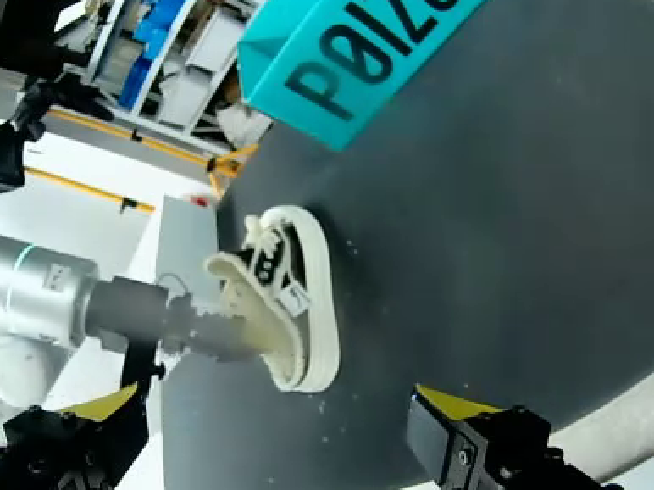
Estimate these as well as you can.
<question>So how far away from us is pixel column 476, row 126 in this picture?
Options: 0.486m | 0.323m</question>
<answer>0.323m</answer>
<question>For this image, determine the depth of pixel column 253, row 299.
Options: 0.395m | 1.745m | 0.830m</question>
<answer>0.395m</answer>
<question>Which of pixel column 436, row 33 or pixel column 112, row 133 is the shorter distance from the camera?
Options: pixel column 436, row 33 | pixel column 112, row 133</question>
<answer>pixel column 436, row 33</answer>
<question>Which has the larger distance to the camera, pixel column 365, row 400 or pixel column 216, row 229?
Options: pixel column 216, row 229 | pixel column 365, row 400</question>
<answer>pixel column 216, row 229</answer>
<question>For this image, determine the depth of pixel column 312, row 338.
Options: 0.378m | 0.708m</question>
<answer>0.378m</answer>
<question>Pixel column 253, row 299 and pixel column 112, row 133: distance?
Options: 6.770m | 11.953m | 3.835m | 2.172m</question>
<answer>2.172m</answer>
